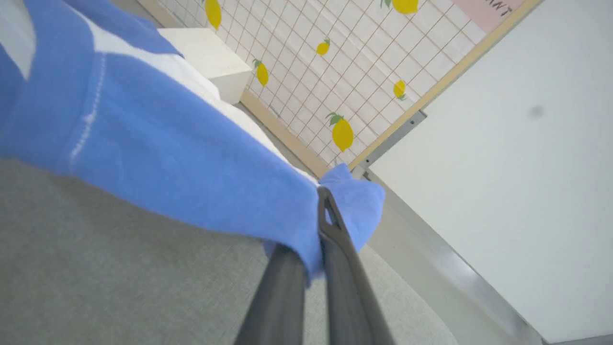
(1) Which is closest to the camera between the plain white wall near x=503, y=167 and the spot at pixel x=386, y=60?
Solution: The spot at pixel x=386, y=60.
(2) How far does the spot at pixel x=535, y=108 lie from the point of view of this shot?
Solution: 611mm.
(3) Out of the spot at pixel x=93, y=301 and the spot at pixel x=432, y=181, which one is the farther away?
Solution: The spot at pixel x=432, y=181.
